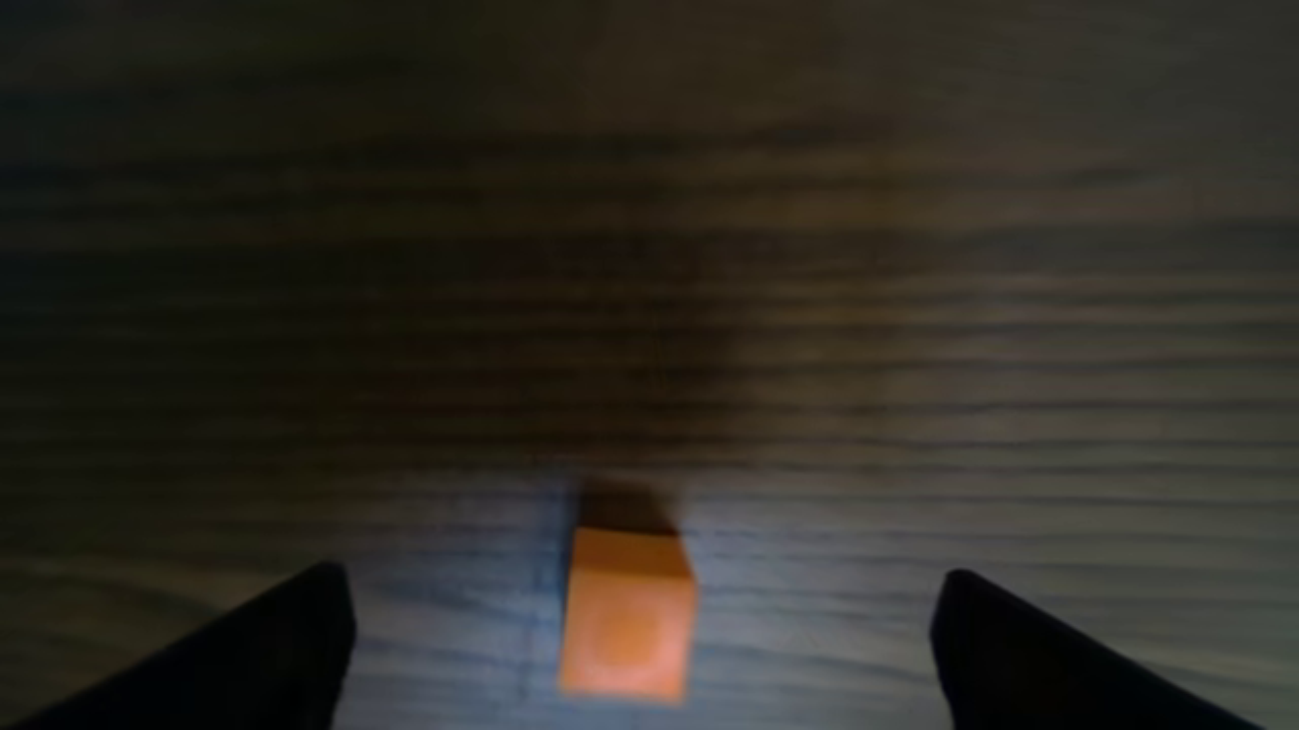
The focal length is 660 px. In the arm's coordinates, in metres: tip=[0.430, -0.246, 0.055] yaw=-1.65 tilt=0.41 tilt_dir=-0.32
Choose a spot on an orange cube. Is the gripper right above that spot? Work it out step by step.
Orange cube: pixel (634, 595)
Going straight down, the gripper lands at: (616, 500)
Offset right in the image ≈ 0.003 m
Offset up in the image ≈ -0.012 m
Image right, in the arm's axes = (cos(yaw), sin(yaw)) = (cos(-1.65), sin(-1.65)) = (-0.079, -0.997)
Image up, in the arm's axes = (-sin(yaw), cos(yaw)) = (0.997, -0.079)
Move = offset right · image right + offset up · image up = 0.003 · (-0.079, -0.997) + (-0.012) · (0.997, -0.079) = (-0.012, -0.002) m
New position = tip + move = (0.430, -0.246) + (-0.012, -0.002) = (0.418, -0.248) m
Length of the move = √((-0.012)² + (-0.002)²) = 0.012 m
Lined up (within 0.02 m)? 0.012 < 0.02, so yes
